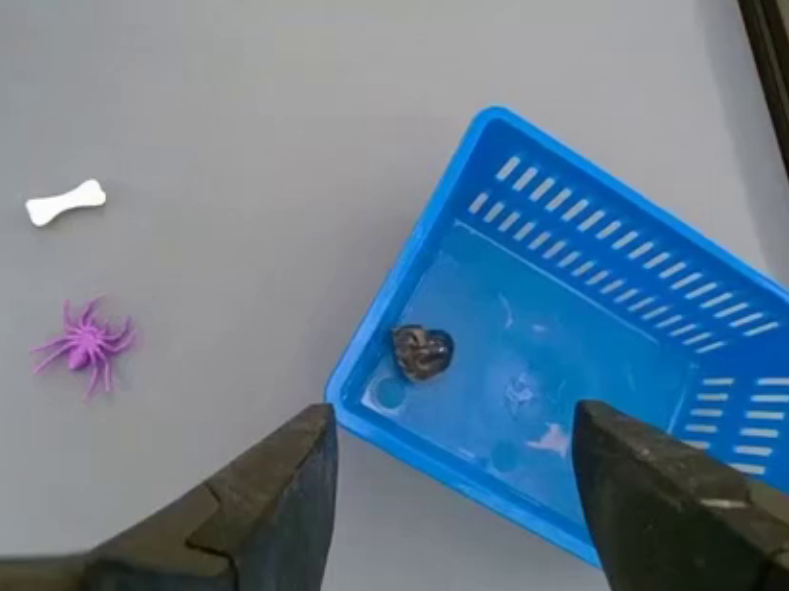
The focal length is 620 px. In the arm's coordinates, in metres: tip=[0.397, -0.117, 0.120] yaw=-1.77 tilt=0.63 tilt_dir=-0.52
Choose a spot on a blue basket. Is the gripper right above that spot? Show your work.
Blue basket: at (596, 307)
Where the gripper would land: (382, 460)
Offset right in the image ≈ 0.100 m
Offset up in the image ≈ 0.065 m
Image right, in the arm's axes = (cos(yaw), sin(yaw)) = (cos(-1.77), sin(-1.77)) = (-0.198, -0.980)
Image up, in the arm's axes = (-sin(yaw), cos(yaw)) = (0.980, -0.198)
Move = offset right · image right + offset up · image up = 0.100 · (-0.198, -0.980) + 0.065 · (0.980, -0.198) = (0.044, -0.111) m
New position = tip + move = (0.397, -0.117) + (0.044, -0.111) = (0.441, -0.228) m
Distance to move = √(0.044² + (-0.111)²) = 0.119 m
Lined up (within 0.02 m)? 0.119 ≥ 0.02, so no
